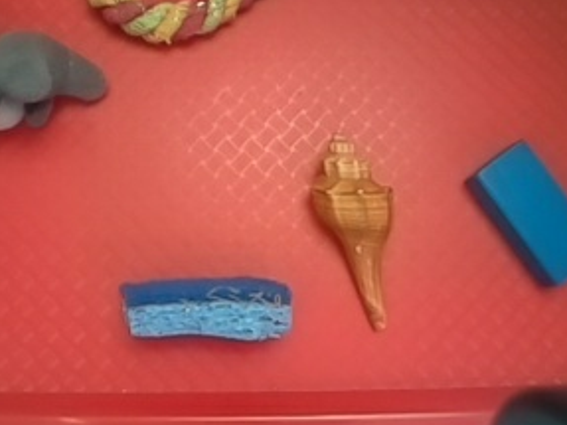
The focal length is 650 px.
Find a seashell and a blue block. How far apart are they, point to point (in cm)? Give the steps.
Seashell: at (354, 226), depth ≈ 31.8 cm
Blue block: at (534, 214), depth ≈ 32.3 cm
Gap in the image plane ≈ 9.2 cm
Depth gap = 32.3 − 31.8 = 0.5 cm
Total distance = √(gap in the image plane² + depth gap²) = √(9.2² + 0.5²) = 9.2 cm
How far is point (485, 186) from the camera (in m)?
0.325
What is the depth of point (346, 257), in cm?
32.7
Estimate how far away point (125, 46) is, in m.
0.347
